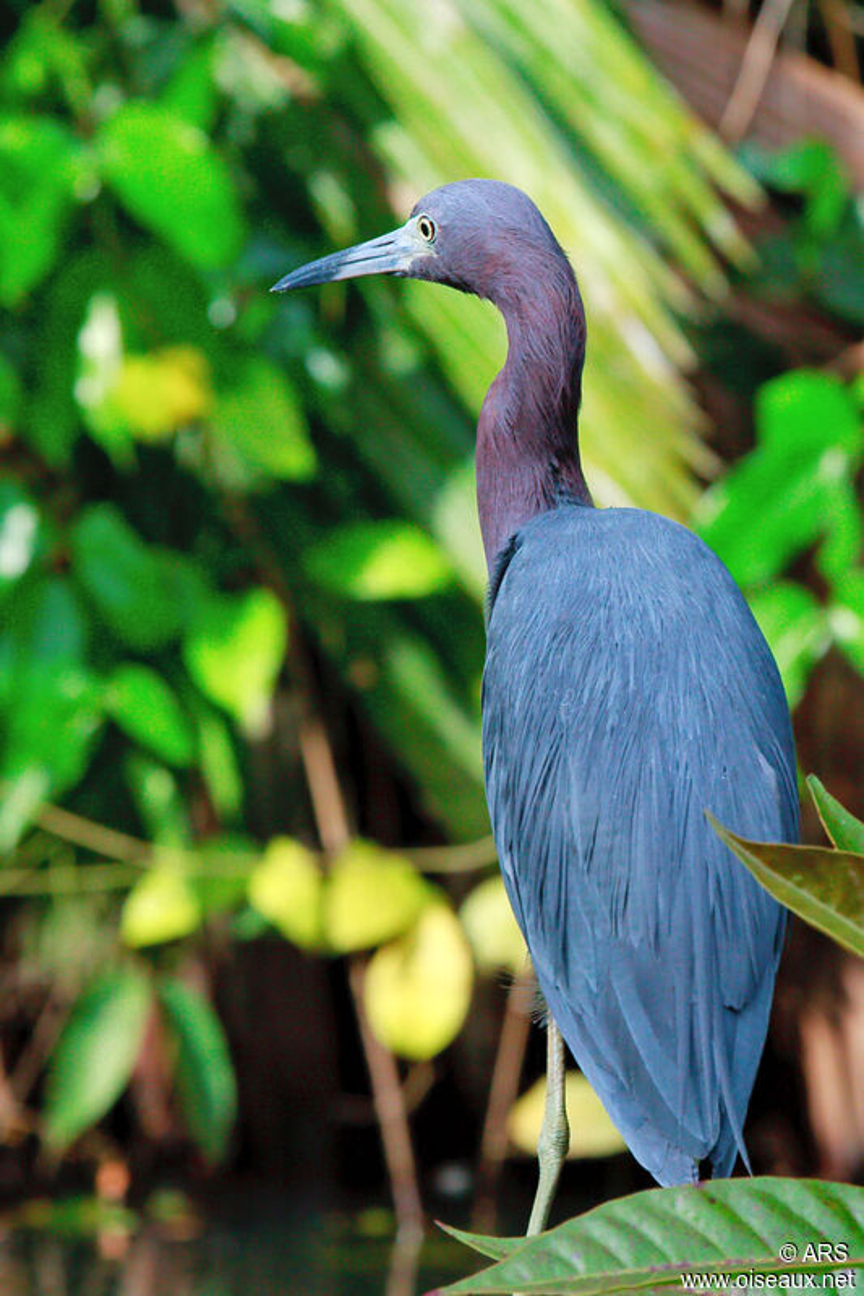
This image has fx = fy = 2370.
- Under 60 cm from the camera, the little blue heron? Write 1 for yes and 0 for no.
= 0
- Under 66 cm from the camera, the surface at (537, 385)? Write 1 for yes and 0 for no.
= 0
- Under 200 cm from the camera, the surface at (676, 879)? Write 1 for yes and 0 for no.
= 1
